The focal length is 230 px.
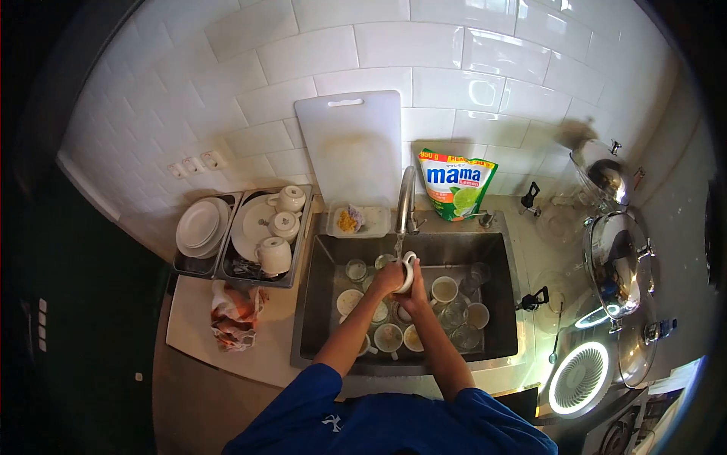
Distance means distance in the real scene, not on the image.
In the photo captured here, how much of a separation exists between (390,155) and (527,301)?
486 mm

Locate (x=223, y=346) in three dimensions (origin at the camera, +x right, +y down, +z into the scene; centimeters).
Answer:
(-41.0, 32.1, 51.4)

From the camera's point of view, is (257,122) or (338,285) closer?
(257,122)

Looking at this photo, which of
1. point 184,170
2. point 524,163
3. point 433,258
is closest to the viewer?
point 524,163

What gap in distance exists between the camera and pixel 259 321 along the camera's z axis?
0.55 metres

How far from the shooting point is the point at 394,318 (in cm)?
73.5

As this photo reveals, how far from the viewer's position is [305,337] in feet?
1.83

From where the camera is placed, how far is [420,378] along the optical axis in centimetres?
45.6

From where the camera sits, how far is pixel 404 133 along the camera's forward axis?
0.50 m

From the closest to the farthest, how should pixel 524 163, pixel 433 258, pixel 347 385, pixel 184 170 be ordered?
pixel 347 385
pixel 524 163
pixel 184 170
pixel 433 258

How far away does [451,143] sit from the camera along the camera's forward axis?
0.52m

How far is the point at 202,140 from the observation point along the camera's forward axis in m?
0.51

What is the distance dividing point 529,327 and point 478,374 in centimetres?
18.4

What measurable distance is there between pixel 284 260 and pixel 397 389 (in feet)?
1.35

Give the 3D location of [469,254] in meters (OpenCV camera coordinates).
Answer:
(0.372, 0.076, 0.792)

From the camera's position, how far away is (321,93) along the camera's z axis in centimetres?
42.4

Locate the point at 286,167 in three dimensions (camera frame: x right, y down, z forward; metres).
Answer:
(-0.236, -0.193, 0.636)

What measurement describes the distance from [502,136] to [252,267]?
763 mm

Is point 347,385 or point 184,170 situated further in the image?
point 184,170

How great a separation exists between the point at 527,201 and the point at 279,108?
72.5 cm

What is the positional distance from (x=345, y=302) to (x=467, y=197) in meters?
0.46

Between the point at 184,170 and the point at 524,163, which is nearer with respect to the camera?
the point at 524,163

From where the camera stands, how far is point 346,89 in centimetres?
41.6
